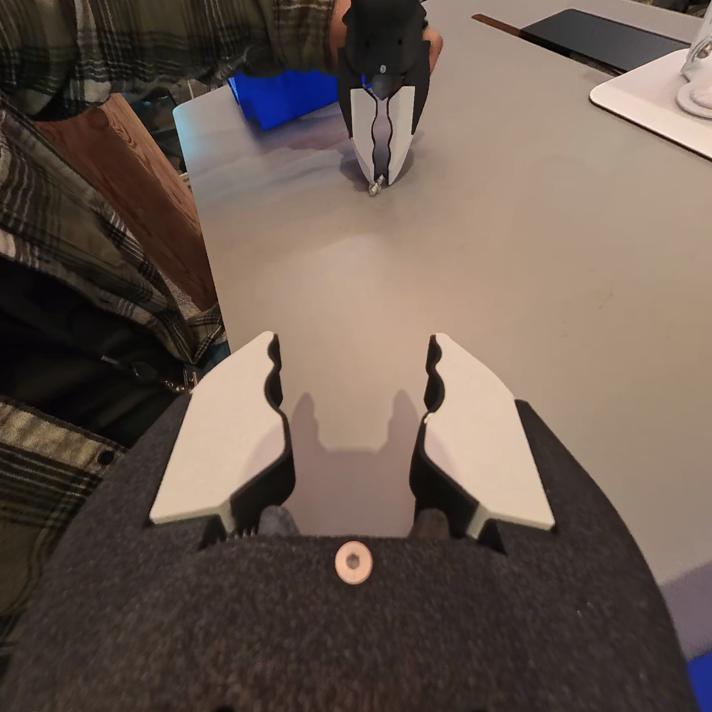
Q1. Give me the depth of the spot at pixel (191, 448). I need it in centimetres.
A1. Roughly 7.3 centimetres.

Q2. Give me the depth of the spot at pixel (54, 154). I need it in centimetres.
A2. Roughly 30.3 centimetres.

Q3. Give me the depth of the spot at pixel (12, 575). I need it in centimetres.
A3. Roughly 20.3 centimetres.

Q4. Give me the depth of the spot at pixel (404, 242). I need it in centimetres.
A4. Roughly 32.6 centimetres.

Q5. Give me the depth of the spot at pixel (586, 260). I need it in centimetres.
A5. Roughly 27.5 centimetres.

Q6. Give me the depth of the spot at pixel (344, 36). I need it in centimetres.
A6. Roughly 31.5 centimetres.

